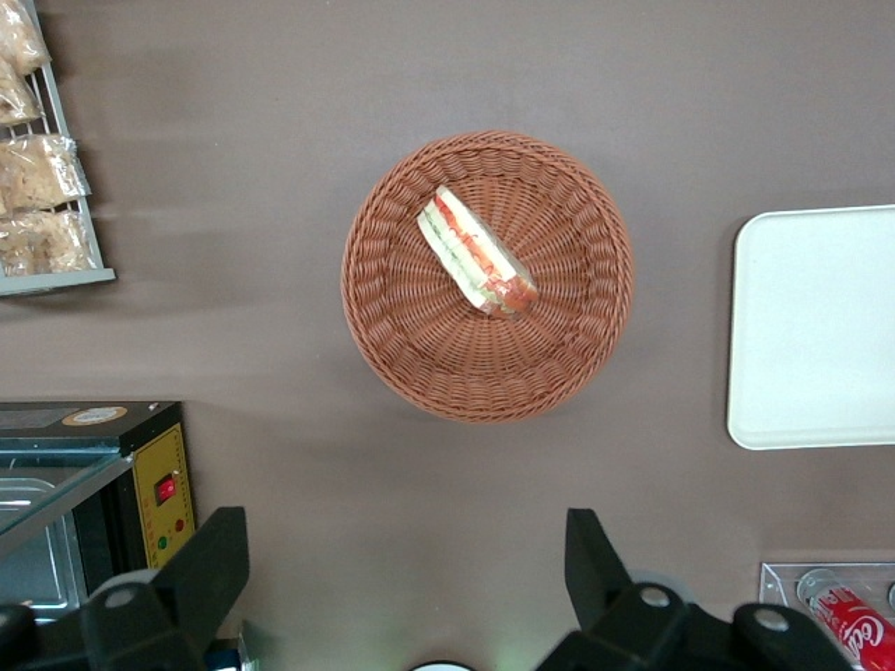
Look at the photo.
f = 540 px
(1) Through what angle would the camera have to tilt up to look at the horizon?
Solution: 79 deg
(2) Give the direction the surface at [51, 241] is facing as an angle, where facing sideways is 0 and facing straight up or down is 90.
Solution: 67 deg
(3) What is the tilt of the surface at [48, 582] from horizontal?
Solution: 2 deg
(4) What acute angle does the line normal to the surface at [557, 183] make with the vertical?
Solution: 62 deg
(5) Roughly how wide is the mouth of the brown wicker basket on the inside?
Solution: 27.5 cm
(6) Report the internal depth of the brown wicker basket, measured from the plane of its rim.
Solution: 4.6 cm
